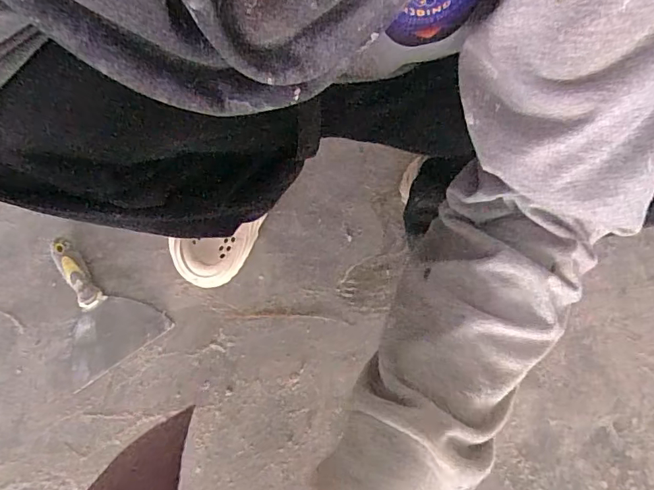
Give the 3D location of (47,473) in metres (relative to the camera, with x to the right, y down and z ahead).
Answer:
(-0.336, 0.274, 0.552)

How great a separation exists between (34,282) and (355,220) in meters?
0.457

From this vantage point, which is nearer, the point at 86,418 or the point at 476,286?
the point at 476,286

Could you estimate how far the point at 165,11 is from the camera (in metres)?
0.219

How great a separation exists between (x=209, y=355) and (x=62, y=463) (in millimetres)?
210

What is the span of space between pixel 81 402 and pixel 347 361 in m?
0.341

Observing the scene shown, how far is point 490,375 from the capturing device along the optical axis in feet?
0.770

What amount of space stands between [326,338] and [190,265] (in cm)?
20.1

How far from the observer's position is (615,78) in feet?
0.663

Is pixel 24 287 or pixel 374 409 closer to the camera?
pixel 374 409

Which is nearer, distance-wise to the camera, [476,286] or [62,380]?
[476,286]

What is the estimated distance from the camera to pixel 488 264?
25.0cm

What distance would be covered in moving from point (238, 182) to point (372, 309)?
0.258 metres

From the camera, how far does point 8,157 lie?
0.283 m

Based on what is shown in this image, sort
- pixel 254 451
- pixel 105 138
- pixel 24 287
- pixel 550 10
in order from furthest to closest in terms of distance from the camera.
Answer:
pixel 24 287 → pixel 254 451 → pixel 105 138 → pixel 550 10

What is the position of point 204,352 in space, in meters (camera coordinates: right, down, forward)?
(-0.160, 0.141, 0.607)

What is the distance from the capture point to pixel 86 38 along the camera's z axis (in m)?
0.227

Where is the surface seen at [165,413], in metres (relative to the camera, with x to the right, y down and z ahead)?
(-0.203, 0.211, 0.581)

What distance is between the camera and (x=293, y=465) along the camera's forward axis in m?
0.558

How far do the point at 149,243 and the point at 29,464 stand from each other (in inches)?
12.05

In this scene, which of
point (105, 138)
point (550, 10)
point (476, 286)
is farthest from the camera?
point (105, 138)

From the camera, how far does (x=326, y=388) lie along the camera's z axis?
59.1cm

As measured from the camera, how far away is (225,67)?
10.13 inches
